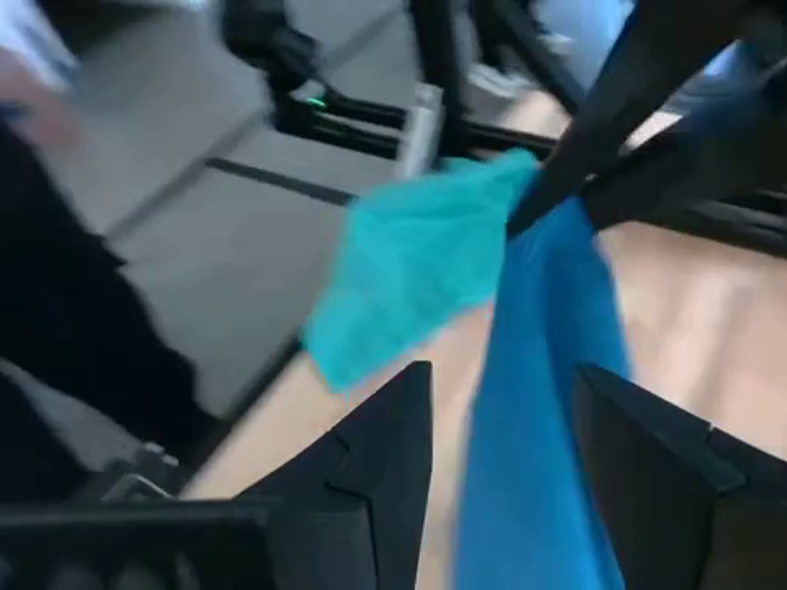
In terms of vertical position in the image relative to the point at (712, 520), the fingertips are further up.
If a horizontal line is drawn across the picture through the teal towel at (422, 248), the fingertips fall below it.
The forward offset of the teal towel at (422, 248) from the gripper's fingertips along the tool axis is 39.0cm.
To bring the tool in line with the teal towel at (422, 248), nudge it left.
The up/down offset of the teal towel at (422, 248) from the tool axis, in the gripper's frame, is 8.2cm down.
